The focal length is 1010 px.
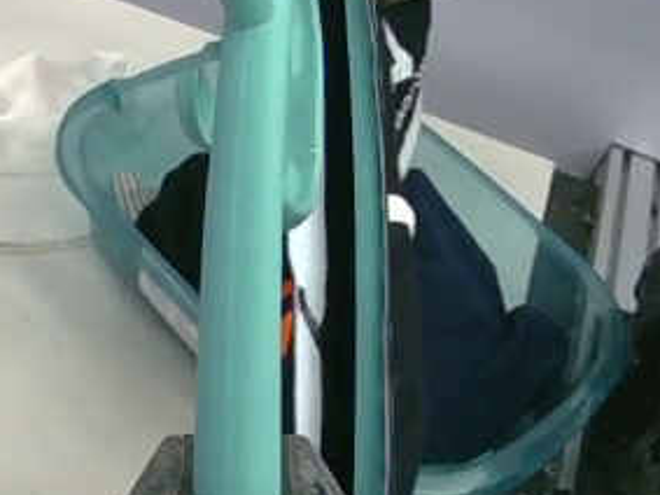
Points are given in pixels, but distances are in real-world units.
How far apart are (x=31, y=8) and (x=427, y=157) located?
0.38m

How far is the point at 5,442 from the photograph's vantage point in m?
0.57

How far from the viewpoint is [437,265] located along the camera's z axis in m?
0.67

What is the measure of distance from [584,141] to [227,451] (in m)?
0.86

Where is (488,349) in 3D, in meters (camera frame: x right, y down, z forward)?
(0.099, 0.066, 0.650)

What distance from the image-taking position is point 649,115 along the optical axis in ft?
2.97

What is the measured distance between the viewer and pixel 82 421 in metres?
0.59

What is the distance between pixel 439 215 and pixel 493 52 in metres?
0.26

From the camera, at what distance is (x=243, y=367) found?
0.12 m

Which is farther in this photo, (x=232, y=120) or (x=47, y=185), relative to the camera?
(x=47, y=185)

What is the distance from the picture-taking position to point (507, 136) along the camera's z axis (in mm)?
952

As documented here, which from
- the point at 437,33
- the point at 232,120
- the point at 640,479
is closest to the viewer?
the point at 232,120

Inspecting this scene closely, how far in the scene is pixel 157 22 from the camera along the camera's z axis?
0.89 m

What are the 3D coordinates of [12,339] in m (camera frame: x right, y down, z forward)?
(-0.202, 0.059, 0.623)

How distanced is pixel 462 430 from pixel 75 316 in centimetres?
25.8

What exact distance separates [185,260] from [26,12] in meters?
0.35

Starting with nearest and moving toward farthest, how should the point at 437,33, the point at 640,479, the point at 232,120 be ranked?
the point at 232,120
the point at 640,479
the point at 437,33

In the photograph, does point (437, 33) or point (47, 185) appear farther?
point (437, 33)

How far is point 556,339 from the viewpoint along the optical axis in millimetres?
669

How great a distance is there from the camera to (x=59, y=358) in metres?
0.62

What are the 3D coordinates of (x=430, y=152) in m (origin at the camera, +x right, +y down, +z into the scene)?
(0.068, -0.065, 0.722)

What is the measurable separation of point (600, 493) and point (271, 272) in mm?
572
